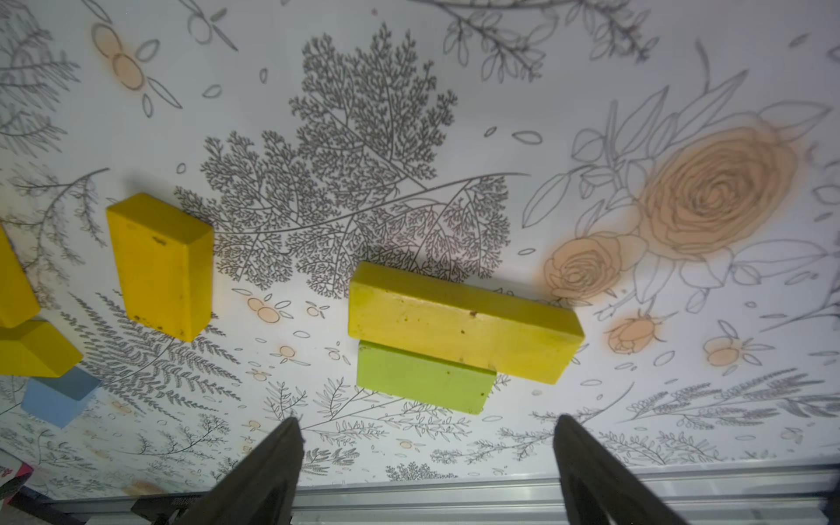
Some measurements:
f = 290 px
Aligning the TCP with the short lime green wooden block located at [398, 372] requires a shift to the left.
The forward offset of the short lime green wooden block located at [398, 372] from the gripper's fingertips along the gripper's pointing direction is 34 millimeters.
